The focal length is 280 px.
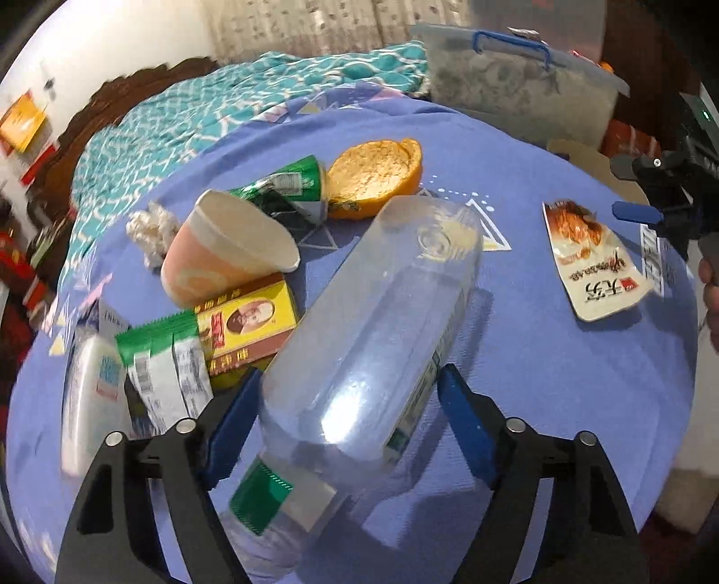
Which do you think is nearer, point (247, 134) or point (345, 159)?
point (345, 159)

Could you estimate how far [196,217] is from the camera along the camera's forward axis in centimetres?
13.1

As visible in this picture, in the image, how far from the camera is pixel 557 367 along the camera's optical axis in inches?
5.23

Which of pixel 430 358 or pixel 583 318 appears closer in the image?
pixel 430 358

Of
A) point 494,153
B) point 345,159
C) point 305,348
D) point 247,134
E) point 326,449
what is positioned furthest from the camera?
point 247,134

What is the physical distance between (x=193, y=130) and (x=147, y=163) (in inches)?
8.11

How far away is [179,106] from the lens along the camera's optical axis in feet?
3.81

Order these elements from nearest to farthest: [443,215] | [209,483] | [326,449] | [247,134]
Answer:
1. [209,483]
2. [326,449]
3. [443,215]
4. [247,134]

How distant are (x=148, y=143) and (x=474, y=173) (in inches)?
53.21

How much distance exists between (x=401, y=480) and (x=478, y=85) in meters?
0.65

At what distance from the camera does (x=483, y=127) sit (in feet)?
1.05

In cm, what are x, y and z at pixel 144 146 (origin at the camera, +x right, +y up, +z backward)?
(-95.4, 71.4, -84.3)

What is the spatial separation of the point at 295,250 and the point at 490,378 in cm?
15.3

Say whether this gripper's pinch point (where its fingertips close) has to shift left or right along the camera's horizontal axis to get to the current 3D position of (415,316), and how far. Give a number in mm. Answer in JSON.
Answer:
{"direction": "right", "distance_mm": 25}

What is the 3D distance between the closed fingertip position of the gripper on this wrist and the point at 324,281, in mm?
85

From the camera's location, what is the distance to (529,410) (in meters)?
0.12

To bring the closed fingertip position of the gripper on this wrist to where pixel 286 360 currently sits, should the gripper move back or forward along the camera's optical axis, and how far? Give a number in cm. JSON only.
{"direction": "back", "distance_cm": 2.6}

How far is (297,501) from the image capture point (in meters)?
0.09

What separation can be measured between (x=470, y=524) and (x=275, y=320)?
15.7cm

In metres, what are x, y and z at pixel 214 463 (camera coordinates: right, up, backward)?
(-0.039, -0.045, -0.060)

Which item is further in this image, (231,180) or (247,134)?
(247,134)

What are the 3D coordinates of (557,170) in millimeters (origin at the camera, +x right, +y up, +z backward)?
(254, 163, -242)

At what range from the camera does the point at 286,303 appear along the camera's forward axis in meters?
0.16

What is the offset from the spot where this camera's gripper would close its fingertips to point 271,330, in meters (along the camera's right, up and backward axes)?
(-0.045, 0.019, -0.020)

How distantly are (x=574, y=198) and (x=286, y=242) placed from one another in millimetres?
299

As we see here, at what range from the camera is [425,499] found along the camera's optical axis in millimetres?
109

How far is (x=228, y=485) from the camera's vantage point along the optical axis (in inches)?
4.79
